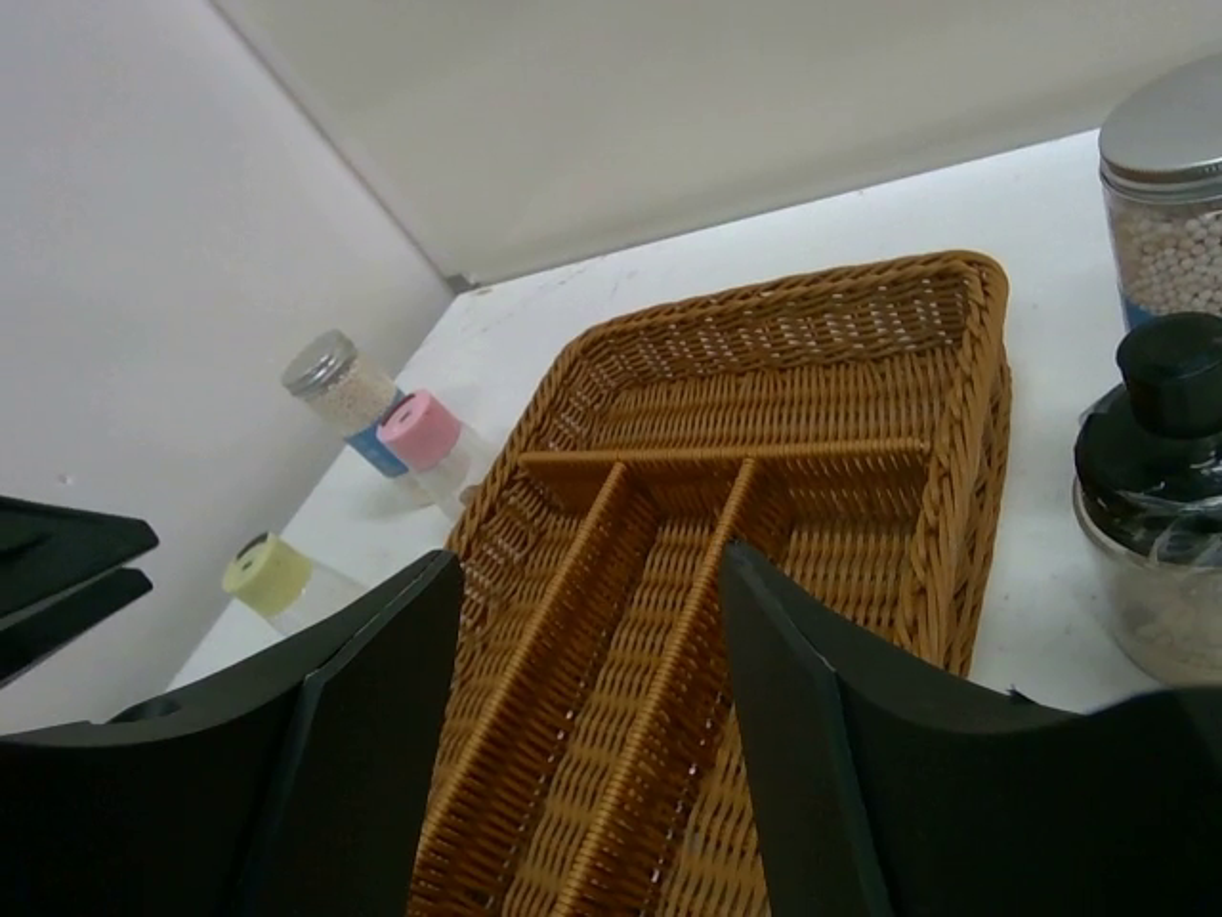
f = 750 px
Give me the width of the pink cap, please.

Looks like 4.9cm.

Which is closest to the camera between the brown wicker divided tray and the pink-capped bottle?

That would be the brown wicker divided tray.

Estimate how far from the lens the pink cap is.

That's 48.3cm.

